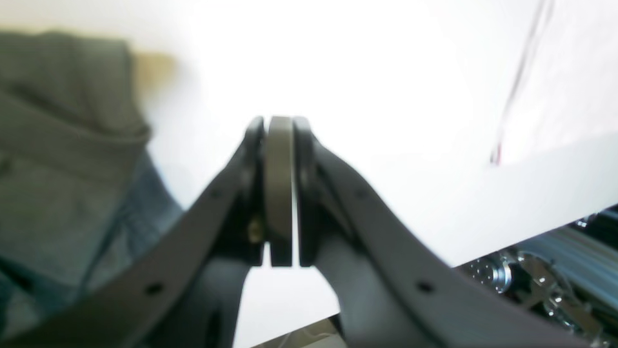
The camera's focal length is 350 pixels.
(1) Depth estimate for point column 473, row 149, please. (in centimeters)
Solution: 33.2
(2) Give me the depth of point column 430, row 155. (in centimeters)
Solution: 30.6
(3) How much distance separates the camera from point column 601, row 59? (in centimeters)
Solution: 35.9
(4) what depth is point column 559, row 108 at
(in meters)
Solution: 0.365
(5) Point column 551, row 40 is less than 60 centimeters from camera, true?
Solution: Yes
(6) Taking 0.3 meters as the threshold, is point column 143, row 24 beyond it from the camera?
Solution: No
